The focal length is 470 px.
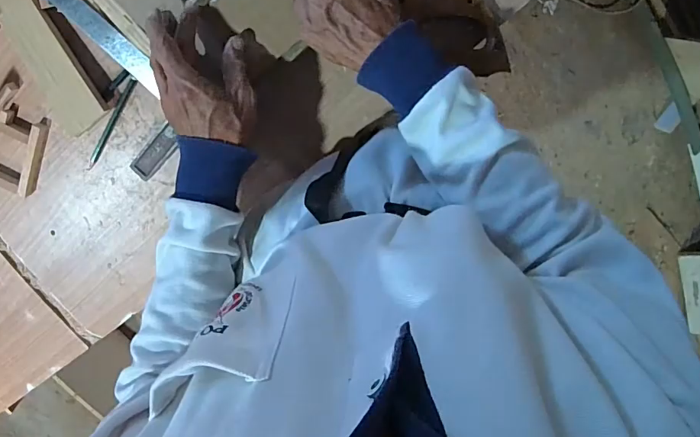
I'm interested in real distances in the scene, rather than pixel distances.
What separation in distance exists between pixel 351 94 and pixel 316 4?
5.63 inches

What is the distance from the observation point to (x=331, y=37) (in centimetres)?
35.0

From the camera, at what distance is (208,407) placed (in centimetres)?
21.8

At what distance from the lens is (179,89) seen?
35.8 cm

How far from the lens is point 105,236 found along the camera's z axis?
1.710 ft

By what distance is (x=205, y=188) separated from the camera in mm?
391

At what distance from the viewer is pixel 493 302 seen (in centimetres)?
22.1

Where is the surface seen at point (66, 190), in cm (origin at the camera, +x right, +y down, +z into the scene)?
(-34.1, -3.2, 49.6)

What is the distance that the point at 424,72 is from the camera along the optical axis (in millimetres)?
349

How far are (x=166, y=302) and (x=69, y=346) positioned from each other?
34.7 cm

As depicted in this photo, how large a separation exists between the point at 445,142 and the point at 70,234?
46.2 centimetres

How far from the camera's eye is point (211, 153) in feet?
1.261

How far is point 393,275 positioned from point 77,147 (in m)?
0.415

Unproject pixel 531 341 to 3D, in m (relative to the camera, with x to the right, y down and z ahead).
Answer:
(0.088, 0.058, 0.207)

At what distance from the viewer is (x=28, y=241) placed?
0.517 metres

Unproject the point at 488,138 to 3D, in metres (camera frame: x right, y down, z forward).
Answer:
(0.104, -0.056, 0.332)
